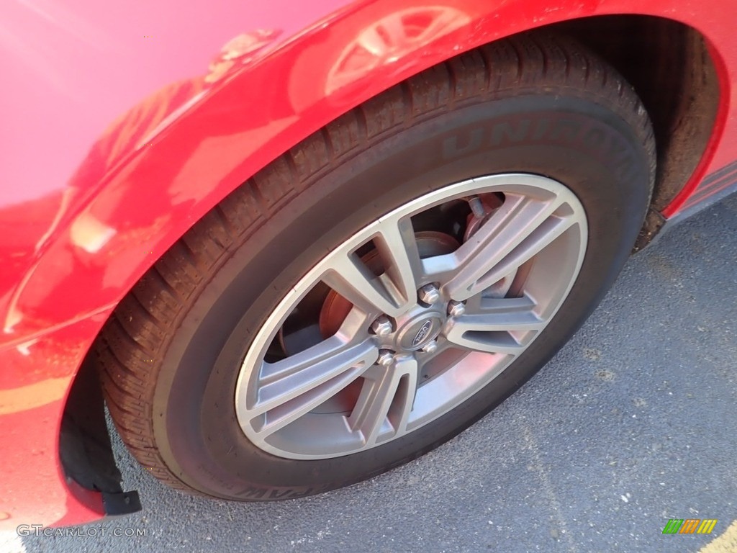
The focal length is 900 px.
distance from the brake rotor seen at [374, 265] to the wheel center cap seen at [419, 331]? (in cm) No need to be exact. My estimate is 11 cm.
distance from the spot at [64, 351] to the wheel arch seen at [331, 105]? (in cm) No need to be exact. My estimate is 36 cm.
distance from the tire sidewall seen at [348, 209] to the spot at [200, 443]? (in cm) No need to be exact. My estimate is 35 cm.
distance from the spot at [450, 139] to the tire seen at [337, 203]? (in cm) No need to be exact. My estimate is 14 cm.
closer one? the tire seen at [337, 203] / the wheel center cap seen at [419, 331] The nearer one is the tire.
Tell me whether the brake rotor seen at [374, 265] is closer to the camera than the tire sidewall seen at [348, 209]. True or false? false
